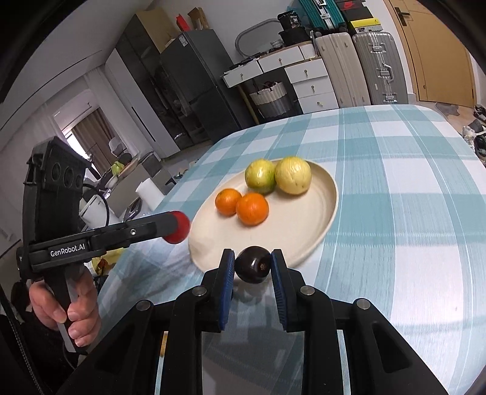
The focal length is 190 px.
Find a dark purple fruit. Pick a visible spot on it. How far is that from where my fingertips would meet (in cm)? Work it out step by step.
Where the fingertips would meet: pixel (253, 261), depth ≈ 12.9 cm
Dark purple fruit: pixel (253, 264), depth ≈ 11.1 cm
Forward = object depth - fingertip depth = 11.1 - 12.9 = -1.8 cm
Right of the fingertips ≈ 0.0 cm
Down from the fingertips ≈ -0.3 cm
Distance = √(forward² + right² + down²) = √((-1.8)² + 0.0² + (-0.3)²) = 1.8 cm
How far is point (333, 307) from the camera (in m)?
0.069
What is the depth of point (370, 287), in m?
0.124
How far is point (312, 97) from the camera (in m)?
1.361
